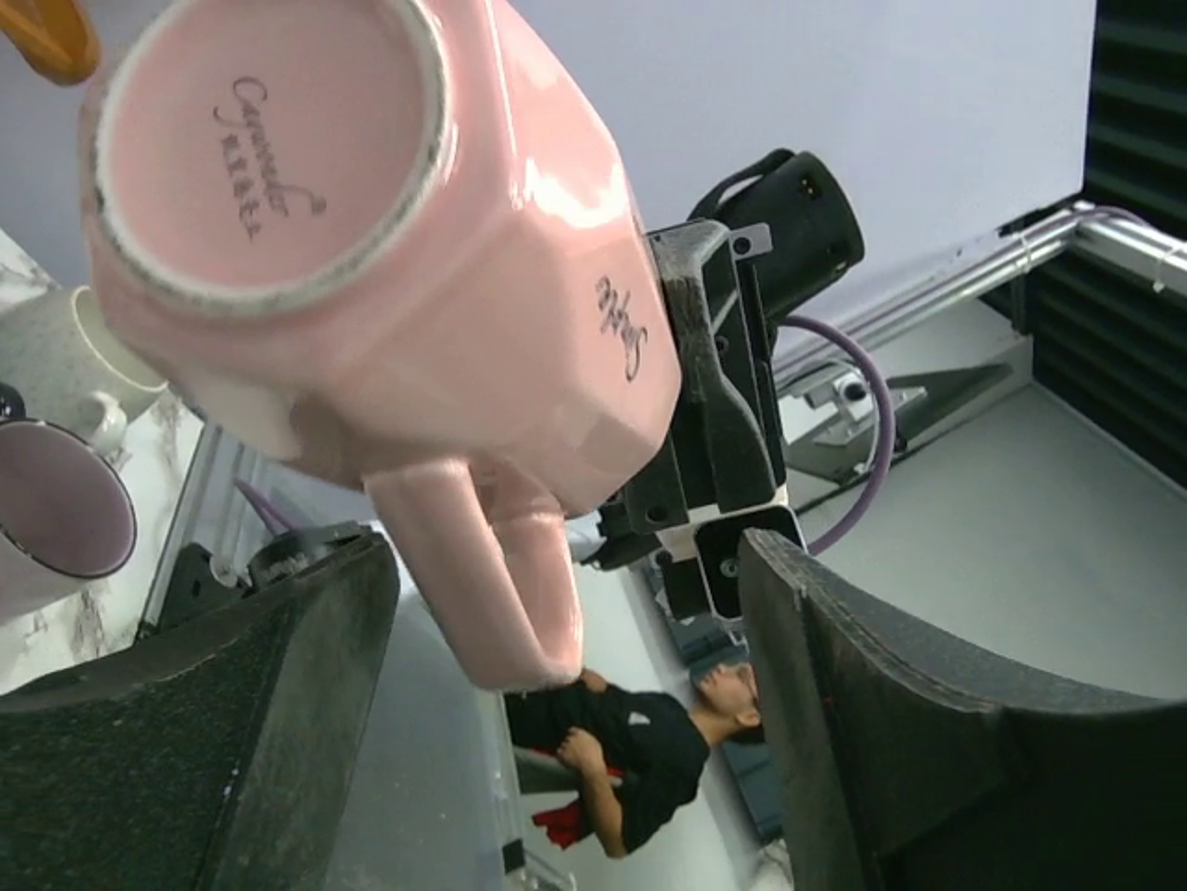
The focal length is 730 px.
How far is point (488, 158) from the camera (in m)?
0.083
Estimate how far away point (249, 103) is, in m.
0.086
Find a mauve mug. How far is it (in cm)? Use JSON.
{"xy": [67, 518], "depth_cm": 39.1}
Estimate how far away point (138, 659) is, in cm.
8.2
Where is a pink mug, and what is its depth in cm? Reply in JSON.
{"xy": [364, 232], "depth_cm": 8.1}
